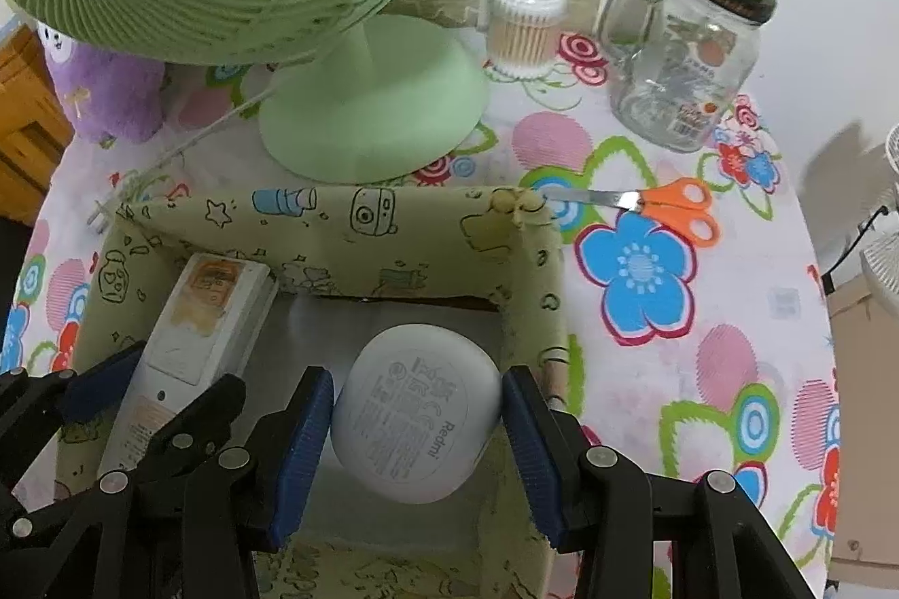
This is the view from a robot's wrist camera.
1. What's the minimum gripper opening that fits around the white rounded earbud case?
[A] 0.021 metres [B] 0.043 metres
B
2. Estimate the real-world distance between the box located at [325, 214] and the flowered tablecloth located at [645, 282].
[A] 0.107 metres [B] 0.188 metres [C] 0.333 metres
B
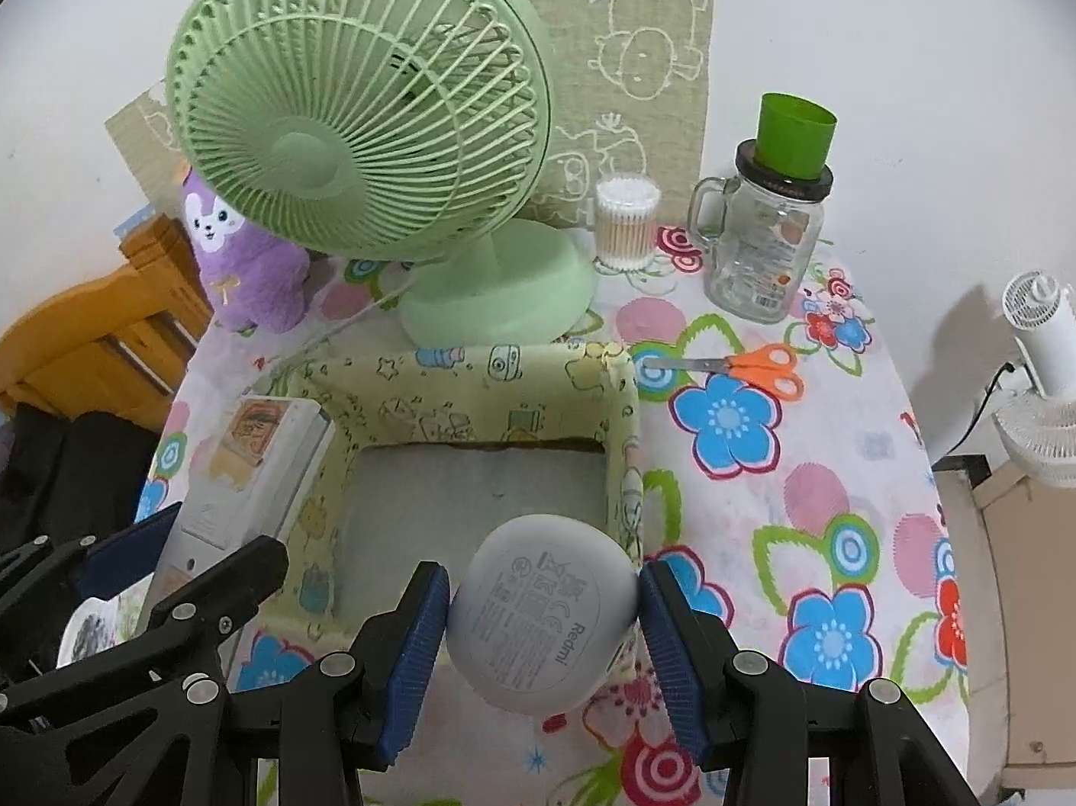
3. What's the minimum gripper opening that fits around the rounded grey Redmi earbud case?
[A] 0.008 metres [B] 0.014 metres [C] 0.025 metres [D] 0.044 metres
D
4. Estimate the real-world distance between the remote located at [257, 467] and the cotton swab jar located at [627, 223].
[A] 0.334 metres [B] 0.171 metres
A
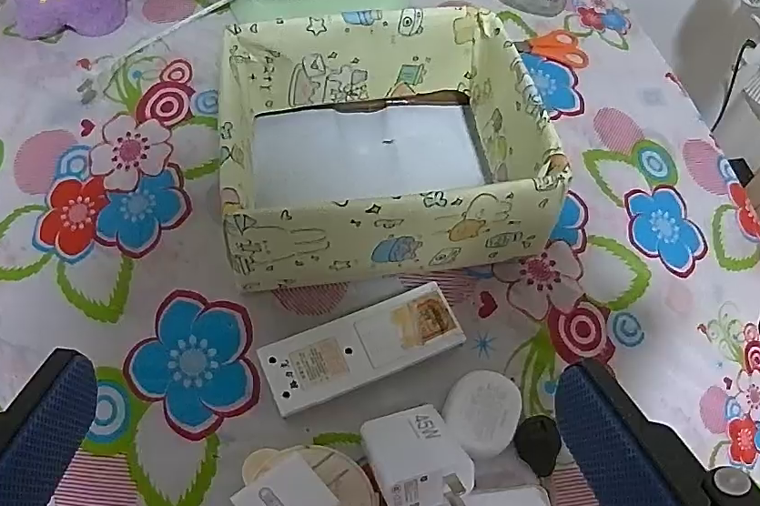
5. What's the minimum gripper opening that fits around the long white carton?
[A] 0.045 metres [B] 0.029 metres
A
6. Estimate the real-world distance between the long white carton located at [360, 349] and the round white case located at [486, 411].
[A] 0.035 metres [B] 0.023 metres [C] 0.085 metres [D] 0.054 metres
C
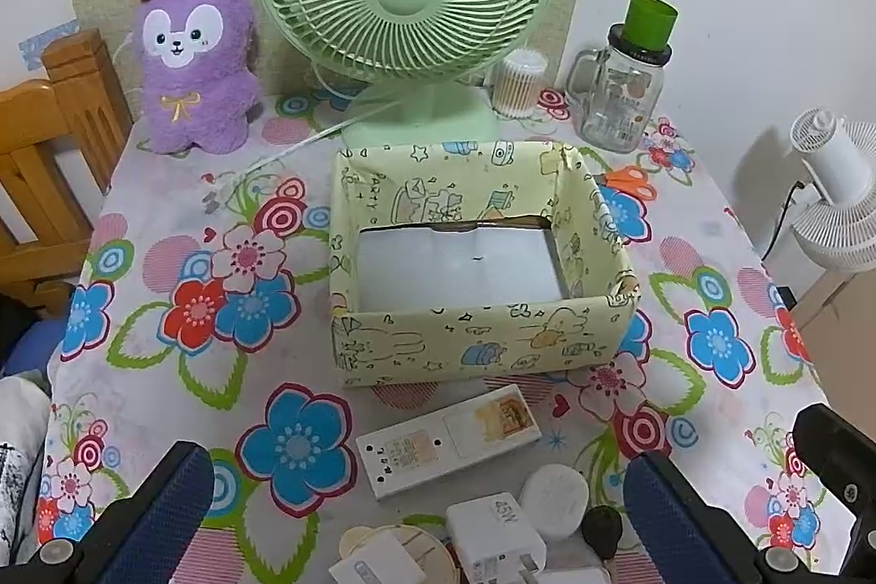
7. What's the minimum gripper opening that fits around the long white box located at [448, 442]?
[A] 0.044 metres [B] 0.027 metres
A
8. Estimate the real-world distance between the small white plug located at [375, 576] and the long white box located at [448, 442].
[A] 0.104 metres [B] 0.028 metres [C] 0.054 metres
A
